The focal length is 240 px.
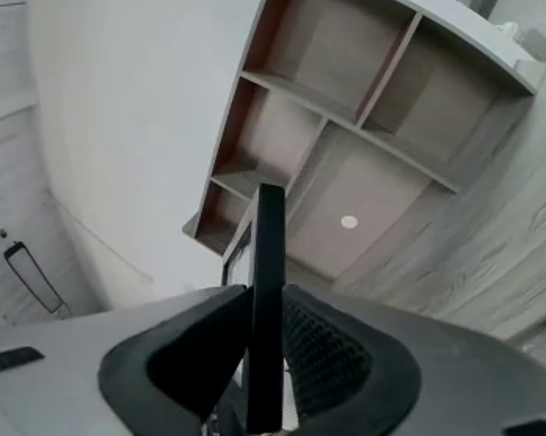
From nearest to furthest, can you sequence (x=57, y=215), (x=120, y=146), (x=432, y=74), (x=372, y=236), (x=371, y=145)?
(x=432, y=74) < (x=371, y=145) < (x=372, y=236) < (x=120, y=146) < (x=57, y=215)

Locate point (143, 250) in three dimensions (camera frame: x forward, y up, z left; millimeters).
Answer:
(1447, -232, 833)

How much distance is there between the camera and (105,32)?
0.620m

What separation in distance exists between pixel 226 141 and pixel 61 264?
2876 mm

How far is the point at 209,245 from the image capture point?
89.8 centimetres

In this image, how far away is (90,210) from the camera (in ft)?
4.817

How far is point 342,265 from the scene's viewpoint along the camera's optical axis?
2.924 ft

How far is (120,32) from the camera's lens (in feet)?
1.991

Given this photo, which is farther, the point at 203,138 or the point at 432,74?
the point at 203,138

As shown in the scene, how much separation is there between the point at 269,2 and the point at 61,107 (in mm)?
1356

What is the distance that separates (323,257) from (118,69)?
43.06 inches

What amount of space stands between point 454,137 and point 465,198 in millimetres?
180

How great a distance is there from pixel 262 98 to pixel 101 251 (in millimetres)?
1972

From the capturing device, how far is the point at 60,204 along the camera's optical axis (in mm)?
1661

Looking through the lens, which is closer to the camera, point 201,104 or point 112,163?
point 201,104

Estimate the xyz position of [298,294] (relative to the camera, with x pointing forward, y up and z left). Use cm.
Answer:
(10.6, -3.4, -1.1)

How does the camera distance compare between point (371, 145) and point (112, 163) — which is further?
point (112, 163)

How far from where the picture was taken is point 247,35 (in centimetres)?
51.4

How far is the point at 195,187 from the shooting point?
0.934m

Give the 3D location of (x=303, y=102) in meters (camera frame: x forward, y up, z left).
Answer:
(0.453, 0.238, -0.066)

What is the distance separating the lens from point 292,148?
669mm

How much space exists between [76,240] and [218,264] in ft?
5.973

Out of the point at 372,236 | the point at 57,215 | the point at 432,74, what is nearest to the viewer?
the point at 432,74
